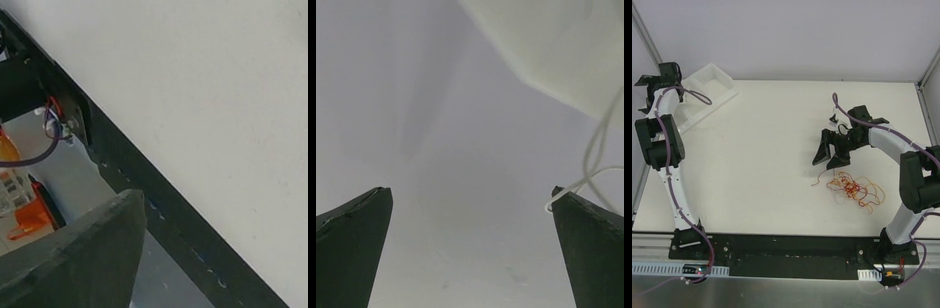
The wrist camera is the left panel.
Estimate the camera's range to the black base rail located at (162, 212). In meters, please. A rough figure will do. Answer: Depth: 0.48 m.
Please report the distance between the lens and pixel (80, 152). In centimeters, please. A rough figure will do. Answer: I'd estimate 63 cm.
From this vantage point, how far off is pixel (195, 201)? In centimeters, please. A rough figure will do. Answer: I'd say 40 cm.
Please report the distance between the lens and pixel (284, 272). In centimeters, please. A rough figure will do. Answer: I'd estimate 33 cm.
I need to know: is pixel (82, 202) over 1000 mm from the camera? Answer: no
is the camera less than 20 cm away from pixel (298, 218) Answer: no
